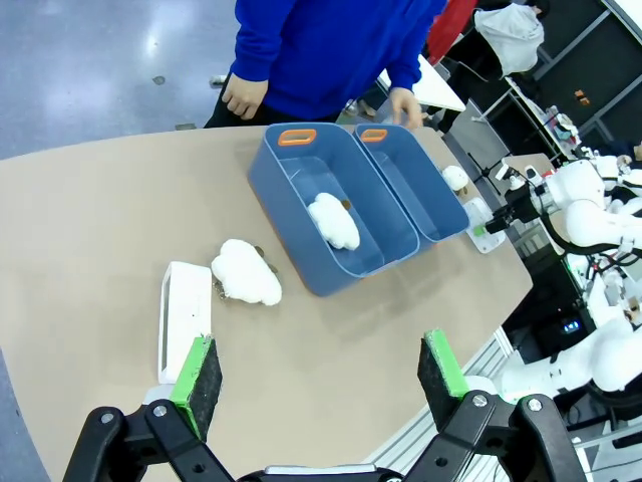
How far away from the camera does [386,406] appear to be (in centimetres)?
52.1

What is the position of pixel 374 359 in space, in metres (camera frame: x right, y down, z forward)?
(0.086, 0.179, 0.552)

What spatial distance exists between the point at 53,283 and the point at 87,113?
4.781ft

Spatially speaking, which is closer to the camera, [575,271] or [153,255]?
[153,255]

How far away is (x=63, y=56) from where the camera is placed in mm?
1428

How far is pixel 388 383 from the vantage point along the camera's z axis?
1.784 ft

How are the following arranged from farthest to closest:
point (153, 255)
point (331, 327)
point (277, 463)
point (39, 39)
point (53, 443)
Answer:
1. point (39, 39)
2. point (331, 327)
3. point (153, 255)
4. point (277, 463)
5. point (53, 443)

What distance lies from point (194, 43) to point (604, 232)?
2385mm

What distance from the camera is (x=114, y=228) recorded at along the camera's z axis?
0.432 m

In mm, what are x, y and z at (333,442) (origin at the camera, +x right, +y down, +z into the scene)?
(18, 268, 450)

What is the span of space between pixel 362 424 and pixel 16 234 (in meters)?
0.542

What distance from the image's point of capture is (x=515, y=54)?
2.416m

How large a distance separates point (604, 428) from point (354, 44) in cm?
306.4

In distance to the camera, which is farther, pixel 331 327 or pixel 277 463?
pixel 331 327

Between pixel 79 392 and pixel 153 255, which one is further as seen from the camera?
pixel 153 255

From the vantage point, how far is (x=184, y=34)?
2.011m

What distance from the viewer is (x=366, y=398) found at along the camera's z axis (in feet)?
1.674

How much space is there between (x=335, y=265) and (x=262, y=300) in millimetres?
108

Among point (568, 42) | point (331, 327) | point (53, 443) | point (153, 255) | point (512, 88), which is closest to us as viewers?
point (53, 443)

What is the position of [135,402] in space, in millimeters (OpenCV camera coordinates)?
(-208, 176, 349)

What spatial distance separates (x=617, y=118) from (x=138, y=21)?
4845 millimetres

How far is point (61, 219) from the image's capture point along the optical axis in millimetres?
393

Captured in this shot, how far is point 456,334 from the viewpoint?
0.683m
